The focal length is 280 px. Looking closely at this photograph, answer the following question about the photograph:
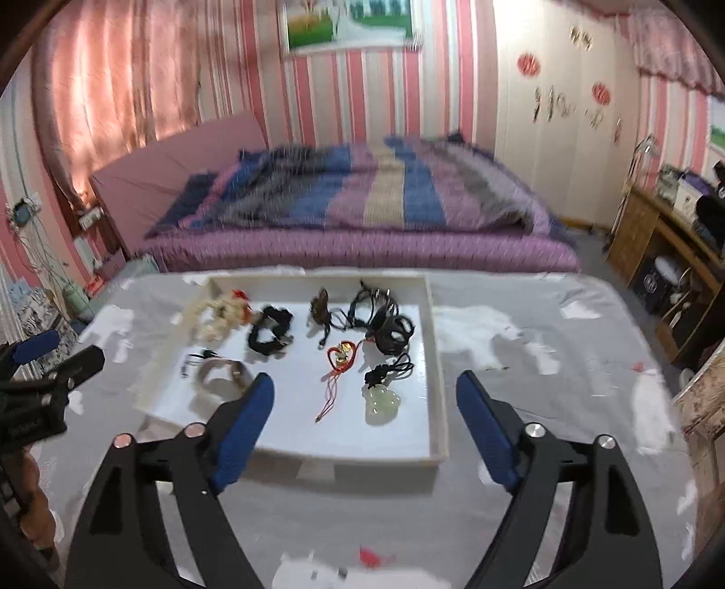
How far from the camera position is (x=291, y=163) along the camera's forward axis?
160.7 centimetres

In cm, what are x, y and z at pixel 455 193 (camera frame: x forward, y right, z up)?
(119.7, 43.0, 48.7)

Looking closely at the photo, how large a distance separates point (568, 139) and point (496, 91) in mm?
752

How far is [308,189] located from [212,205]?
1.890ft

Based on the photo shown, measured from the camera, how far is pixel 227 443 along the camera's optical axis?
71 millimetres

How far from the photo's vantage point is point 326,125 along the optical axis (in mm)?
2420

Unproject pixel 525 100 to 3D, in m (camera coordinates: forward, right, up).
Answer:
(1.510, 1.277, 1.555)

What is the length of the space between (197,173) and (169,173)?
205 mm

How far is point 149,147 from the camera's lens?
118.1cm

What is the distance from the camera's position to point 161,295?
0.418 metres

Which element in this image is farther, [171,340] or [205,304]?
[205,304]

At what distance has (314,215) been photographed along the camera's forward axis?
1114mm

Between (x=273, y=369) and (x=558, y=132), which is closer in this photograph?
(x=273, y=369)

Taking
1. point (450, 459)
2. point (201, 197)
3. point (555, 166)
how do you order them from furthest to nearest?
1. point (555, 166)
2. point (201, 197)
3. point (450, 459)

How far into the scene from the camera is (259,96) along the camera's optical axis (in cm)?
220.6

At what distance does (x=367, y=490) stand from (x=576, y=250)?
1231 mm

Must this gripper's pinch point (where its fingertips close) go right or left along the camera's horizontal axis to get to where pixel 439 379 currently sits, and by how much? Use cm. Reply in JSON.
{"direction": "right", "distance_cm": 7.2}

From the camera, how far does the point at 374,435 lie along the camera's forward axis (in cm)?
24.6

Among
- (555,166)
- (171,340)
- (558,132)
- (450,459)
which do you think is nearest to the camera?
(450,459)

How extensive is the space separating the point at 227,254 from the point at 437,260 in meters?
0.868

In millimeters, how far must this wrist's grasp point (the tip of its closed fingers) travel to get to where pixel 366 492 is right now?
154

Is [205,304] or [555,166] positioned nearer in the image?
[205,304]

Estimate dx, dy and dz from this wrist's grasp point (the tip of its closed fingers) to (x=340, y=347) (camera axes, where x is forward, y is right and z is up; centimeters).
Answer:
(19.6, -2.8, -2.3)

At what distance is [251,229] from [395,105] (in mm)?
2039

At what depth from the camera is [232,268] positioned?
3.710ft

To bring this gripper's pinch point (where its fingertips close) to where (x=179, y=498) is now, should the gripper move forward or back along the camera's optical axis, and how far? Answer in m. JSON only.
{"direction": "back", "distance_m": 0.085}

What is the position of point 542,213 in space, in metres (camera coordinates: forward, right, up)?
(1.027, 0.804, 0.379)
